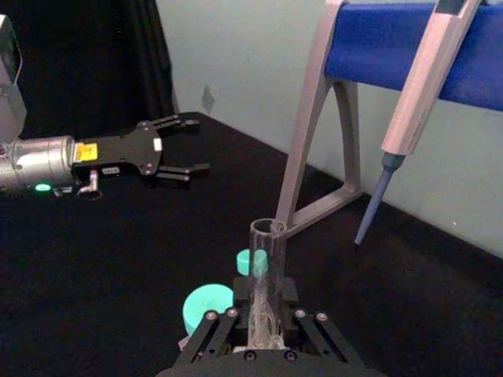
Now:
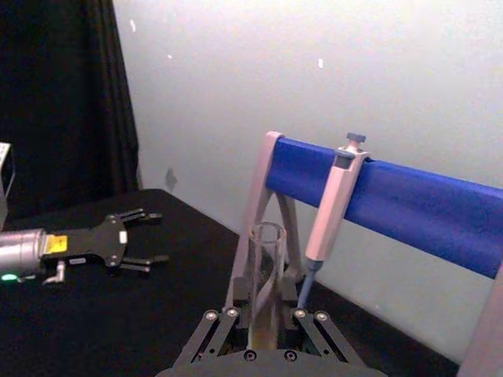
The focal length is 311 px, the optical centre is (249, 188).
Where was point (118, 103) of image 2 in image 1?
[145, 15]
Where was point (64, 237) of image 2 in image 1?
[94, 145]
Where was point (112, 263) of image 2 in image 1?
[148, 171]
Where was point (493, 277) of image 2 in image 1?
out of view
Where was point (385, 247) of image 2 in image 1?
[475, 150]
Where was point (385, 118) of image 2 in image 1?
out of view
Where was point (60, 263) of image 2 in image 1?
[93, 172]
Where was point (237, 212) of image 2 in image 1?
[283, 127]
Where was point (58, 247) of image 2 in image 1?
[88, 155]
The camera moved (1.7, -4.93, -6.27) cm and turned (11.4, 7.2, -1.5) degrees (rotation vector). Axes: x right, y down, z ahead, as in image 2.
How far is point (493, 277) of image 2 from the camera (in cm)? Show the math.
Match in image 1: out of view, so can't triangulate
Estimated depth: about 23.7 cm
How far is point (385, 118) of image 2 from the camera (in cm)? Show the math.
Match in image 1: out of view, so can't triangulate
Estimated depth: about 39.8 cm
